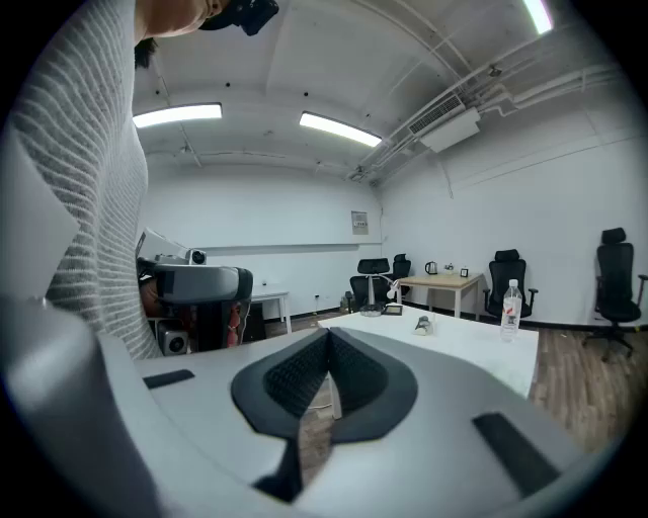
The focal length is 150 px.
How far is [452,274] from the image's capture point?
79.63 inches

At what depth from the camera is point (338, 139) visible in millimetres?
2415

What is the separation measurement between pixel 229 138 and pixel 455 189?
12.956ft

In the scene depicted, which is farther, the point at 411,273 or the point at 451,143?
the point at 411,273

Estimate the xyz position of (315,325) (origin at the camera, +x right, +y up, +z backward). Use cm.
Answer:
(-24.2, -123.7, -249.6)

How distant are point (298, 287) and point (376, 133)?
3.352 meters

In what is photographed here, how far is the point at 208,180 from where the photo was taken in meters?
2.227

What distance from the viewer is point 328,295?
3.146 meters

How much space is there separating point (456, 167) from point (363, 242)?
94.75 inches

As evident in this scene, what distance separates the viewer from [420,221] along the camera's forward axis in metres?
2.719

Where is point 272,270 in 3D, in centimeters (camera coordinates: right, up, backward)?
(-105.0, -30.1, -271.4)

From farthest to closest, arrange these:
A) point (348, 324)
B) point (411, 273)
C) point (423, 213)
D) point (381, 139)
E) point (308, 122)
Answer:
point (411, 273), point (423, 213), point (381, 139), point (308, 122), point (348, 324)

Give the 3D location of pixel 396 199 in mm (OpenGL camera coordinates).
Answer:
(1558, 1273, -3250)

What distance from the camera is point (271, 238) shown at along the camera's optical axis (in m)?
2.691

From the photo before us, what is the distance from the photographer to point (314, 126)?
1.638m

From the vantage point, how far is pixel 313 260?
120.08 inches

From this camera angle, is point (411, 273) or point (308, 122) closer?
point (308, 122)

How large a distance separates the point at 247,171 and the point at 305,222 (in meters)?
1.540

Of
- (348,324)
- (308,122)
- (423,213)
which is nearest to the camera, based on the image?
(348,324)

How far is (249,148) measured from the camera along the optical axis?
2171 millimetres

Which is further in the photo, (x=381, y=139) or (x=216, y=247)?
(x=216, y=247)

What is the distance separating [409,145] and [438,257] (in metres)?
2.145

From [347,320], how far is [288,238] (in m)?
2.259
